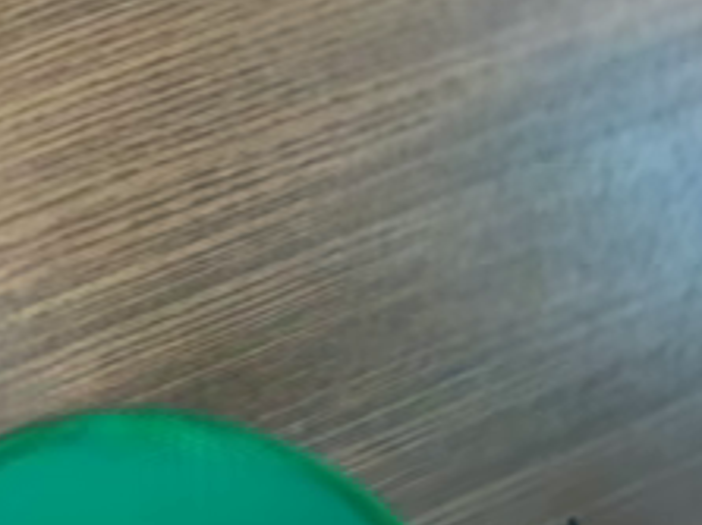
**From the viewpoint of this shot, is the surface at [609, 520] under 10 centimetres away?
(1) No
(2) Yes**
1

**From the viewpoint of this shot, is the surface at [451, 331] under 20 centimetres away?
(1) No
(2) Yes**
1

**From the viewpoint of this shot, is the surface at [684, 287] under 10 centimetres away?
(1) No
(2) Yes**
1

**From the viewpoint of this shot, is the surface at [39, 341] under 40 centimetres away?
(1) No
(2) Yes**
2

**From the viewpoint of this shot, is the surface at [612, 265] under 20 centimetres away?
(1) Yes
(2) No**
2

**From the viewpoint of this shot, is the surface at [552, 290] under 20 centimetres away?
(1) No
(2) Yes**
1

